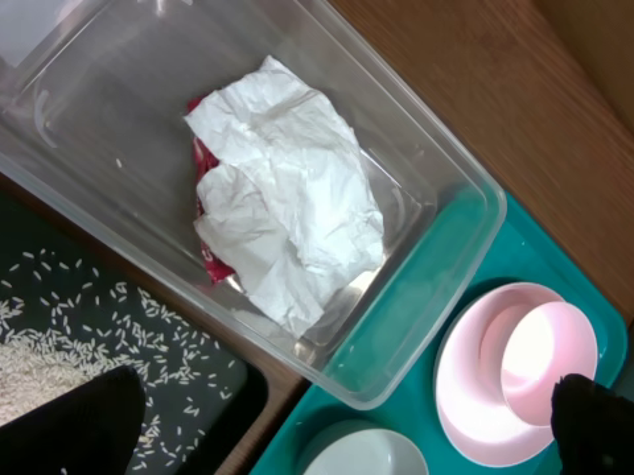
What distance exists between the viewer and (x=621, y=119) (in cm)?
46.7

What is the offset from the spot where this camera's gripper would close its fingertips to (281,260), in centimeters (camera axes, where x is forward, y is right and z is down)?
(21.7, -3.1, -1.7)

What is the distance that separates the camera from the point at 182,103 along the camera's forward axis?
1.087ft

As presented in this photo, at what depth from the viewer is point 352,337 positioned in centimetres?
37.3

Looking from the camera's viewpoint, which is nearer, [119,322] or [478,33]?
[119,322]

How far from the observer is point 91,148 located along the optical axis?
0.32m

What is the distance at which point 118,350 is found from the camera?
0.33m

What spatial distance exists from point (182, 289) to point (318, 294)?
0.402 ft

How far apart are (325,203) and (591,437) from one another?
25.8 cm

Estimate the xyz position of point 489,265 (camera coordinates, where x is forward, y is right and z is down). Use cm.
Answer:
(41.9, 17.3, 2.9)

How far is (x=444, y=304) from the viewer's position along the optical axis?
0.955 ft

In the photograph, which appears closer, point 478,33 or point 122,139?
point 122,139

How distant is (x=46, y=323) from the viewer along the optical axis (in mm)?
314

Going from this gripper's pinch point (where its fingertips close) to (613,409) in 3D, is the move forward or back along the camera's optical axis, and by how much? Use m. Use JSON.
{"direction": "back", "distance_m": 0.024}

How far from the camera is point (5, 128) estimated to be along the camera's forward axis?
30.1 centimetres

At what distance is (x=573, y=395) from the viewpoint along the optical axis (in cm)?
8.4

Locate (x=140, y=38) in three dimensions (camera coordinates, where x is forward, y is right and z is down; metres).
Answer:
(0.321, -0.128, -0.145)

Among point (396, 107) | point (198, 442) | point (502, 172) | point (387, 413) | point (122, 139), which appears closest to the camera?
point (396, 107)

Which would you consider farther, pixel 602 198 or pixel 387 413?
pixel 602 198

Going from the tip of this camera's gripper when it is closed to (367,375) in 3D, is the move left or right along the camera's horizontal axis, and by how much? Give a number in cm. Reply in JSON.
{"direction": "right", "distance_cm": 3.2}

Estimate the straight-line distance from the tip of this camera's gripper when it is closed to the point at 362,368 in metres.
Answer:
0.27

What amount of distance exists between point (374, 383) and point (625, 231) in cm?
39.0

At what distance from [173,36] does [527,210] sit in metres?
0.37

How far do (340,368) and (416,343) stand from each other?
0.11 meters

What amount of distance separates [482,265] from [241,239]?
0.818 ft

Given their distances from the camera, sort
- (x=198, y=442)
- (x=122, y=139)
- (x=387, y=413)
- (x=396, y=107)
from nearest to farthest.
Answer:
(x=396, y=107) < (x=122, y=139) < (x=198, y=442) < (x=387, y=413)

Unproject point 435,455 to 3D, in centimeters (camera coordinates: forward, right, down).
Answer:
(41.2, 11.7, 21.6)
